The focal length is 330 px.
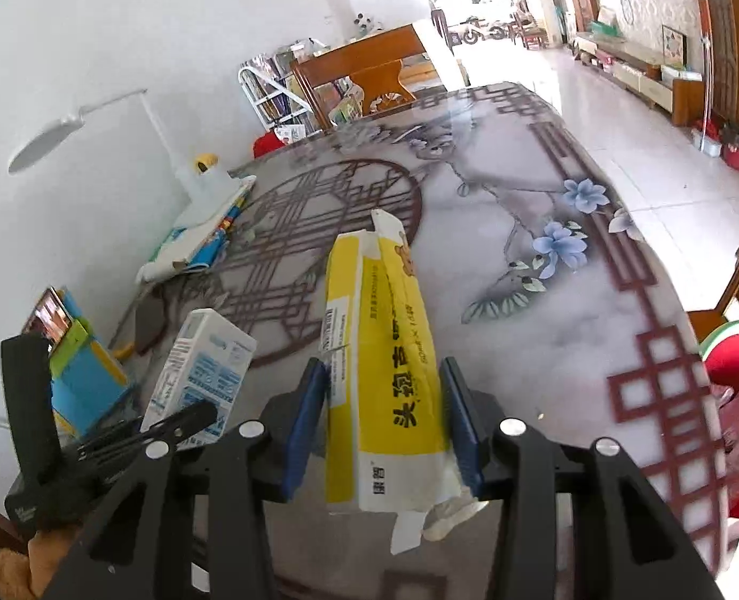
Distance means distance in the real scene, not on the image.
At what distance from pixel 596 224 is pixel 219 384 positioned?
1.204ft

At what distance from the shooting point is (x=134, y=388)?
39.8 cm

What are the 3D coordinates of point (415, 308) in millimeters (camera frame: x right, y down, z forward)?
(17, 3, 120)

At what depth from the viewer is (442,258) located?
321 mm

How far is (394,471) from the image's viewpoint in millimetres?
88

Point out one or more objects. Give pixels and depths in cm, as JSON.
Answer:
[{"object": "torn yellow-and-white box", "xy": [385, 354], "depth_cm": 10.8}]

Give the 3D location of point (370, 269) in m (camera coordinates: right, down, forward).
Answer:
(0.000, -0.012, 0.127)

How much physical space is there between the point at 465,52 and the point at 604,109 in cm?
244.4

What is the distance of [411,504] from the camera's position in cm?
8.5

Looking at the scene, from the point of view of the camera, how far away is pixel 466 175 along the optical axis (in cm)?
39.9

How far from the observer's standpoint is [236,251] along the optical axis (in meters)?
0.514

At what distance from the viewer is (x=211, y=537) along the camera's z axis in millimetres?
44

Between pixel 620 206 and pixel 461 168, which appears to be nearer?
pixel 620 206

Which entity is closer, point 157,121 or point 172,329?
point 172,329

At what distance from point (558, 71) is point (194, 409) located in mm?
3860

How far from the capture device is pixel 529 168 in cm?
35.8

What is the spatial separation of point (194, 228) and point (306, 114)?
75.6 cm

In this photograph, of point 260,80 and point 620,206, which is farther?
point 260,80
